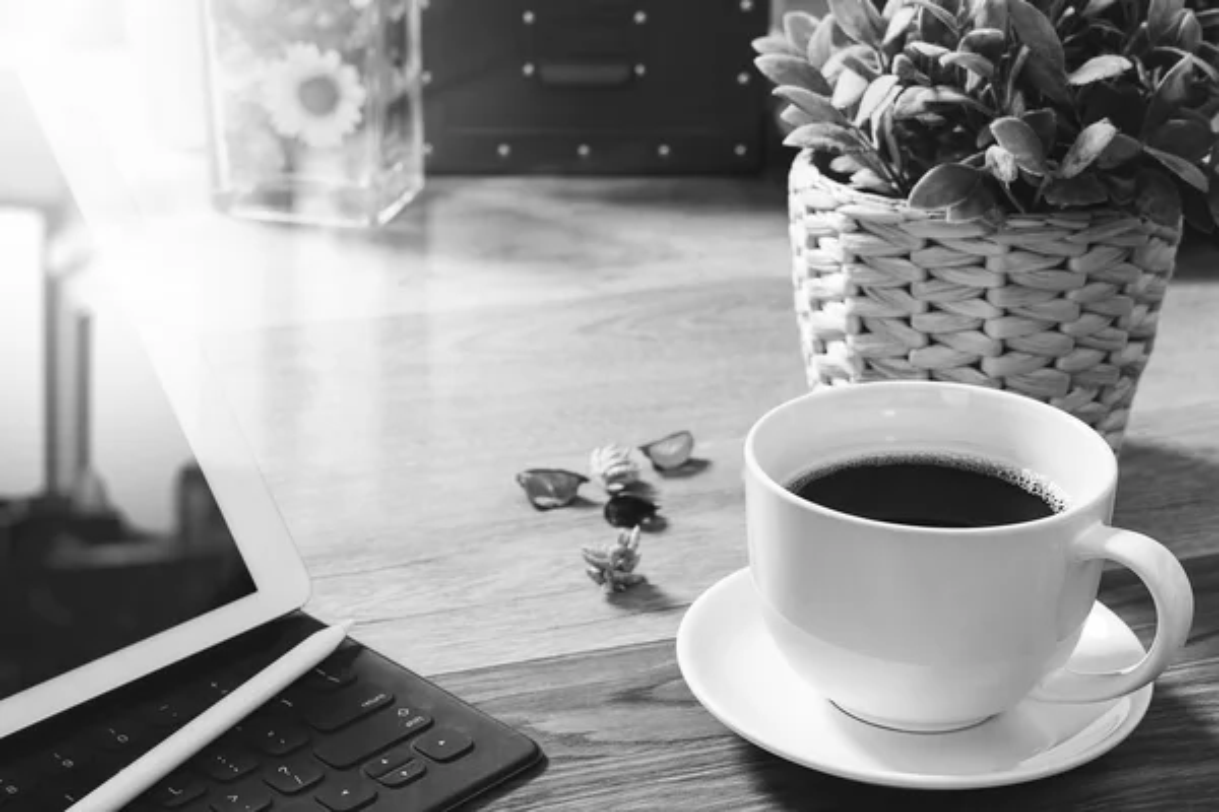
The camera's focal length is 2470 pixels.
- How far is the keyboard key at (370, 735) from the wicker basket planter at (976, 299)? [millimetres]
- 264 millimetres
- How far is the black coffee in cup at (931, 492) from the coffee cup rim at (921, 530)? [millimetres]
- 62 millimetres
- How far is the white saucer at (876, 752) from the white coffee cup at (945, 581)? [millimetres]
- 61 millimetres
